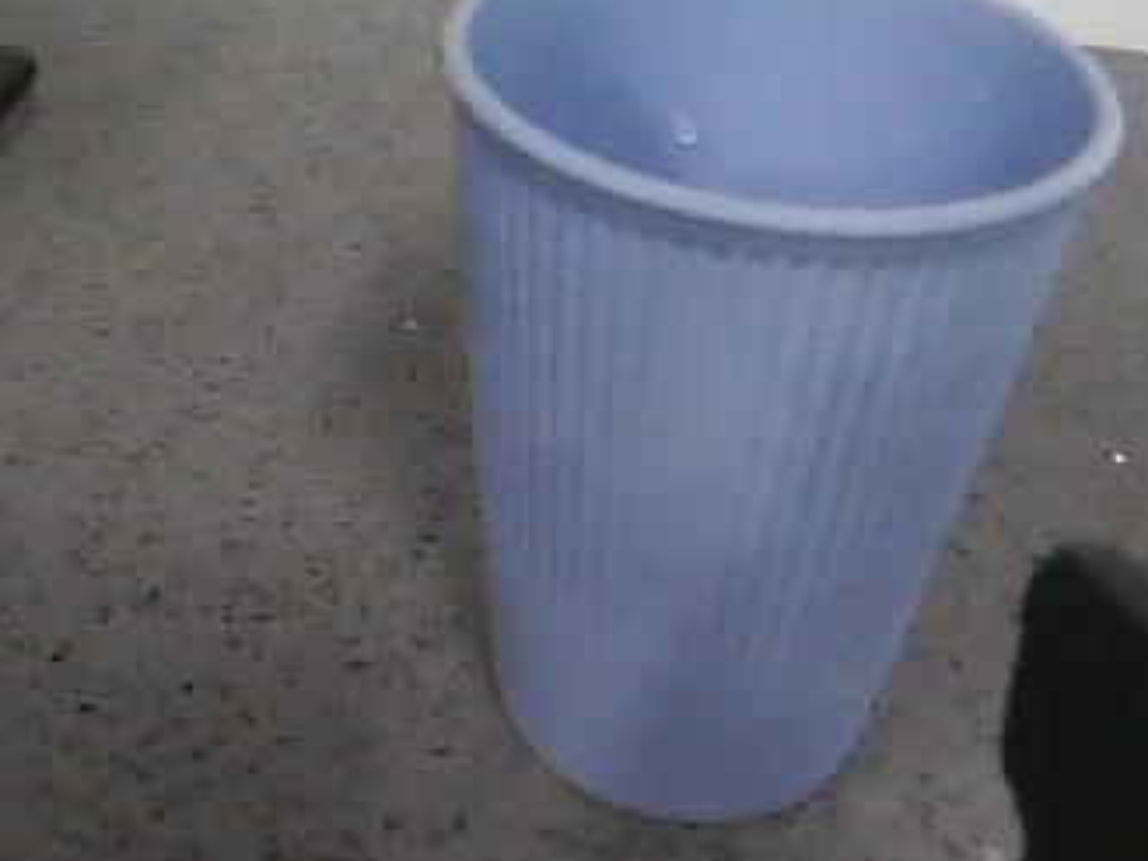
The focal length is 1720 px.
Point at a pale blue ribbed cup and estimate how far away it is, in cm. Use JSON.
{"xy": [922, 138], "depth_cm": 23.7}
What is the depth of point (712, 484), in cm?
20.1
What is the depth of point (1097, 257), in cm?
38.6
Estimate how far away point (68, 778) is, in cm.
24.4
